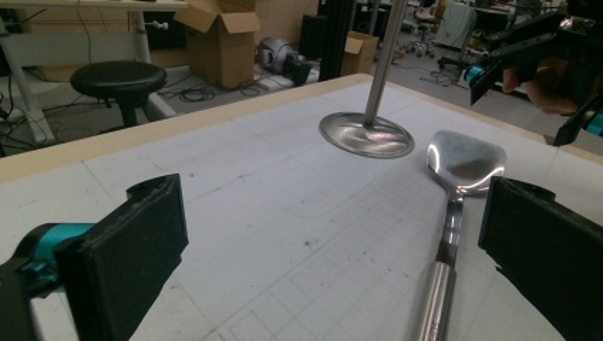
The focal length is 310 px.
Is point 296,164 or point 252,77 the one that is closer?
point 296,164

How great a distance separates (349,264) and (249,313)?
0.307 feet

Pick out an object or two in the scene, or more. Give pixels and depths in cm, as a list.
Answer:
- round-based steel stand (366, 132): 47.2 cm

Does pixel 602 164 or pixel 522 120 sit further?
pixel 522 120

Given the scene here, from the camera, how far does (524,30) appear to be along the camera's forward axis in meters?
0.283

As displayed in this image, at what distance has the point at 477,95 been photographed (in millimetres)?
285

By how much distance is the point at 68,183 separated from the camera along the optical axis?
12.16 inches

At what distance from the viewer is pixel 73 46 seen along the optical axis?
1.641 metres

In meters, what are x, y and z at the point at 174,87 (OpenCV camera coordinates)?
(-0.921, -0.602, 2.222)

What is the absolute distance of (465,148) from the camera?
41.7cm

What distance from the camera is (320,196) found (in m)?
0.341

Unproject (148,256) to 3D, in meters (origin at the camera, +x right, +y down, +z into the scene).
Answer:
(-0.034, 0.019, 0.068)

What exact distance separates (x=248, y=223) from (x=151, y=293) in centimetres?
22.6

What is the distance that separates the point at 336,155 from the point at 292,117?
0.420 ft

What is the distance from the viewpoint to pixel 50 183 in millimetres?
305

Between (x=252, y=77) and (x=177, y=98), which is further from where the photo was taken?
(x=252, y=77)

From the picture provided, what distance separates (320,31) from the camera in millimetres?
3084

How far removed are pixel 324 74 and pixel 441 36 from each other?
106.92 inches
